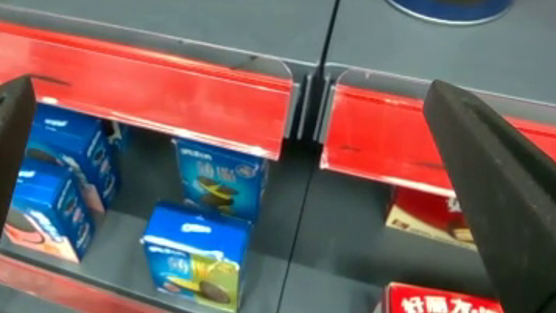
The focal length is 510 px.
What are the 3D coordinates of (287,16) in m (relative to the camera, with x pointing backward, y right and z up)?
(-0.257, 0.004, 0.071)

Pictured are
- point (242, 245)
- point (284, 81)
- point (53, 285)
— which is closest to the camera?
point (284, 81)

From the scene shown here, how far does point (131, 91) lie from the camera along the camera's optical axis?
0.251 meters

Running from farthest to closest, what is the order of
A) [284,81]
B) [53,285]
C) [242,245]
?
1. [53,285]
2. [242,245]
3. [284,81]

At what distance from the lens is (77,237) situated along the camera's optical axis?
549mm

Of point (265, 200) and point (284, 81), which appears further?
point (265, 200)

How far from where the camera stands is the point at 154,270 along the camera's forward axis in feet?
1.717

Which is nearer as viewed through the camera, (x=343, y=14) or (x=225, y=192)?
(x=343, y=14)

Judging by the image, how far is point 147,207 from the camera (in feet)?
2.007

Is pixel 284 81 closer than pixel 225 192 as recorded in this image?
Yes

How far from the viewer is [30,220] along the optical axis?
51.2 cm

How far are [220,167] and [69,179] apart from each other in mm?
159

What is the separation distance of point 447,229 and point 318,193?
14.6 centimetres

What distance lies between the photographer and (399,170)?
9.65 inches

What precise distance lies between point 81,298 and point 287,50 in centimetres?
46.8

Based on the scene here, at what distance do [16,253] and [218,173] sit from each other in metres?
0.259

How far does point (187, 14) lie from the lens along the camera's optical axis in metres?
0.255

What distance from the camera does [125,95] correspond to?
0.254 meters

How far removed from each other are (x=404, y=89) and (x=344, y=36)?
39 mm

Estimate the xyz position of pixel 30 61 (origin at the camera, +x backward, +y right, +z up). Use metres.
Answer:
(-0.253, -0.133, 0.050)

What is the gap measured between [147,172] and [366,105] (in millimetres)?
457

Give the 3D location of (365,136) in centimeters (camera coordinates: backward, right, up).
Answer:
(-24.1, 3.9, 1.0)

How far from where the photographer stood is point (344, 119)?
239 millimetres
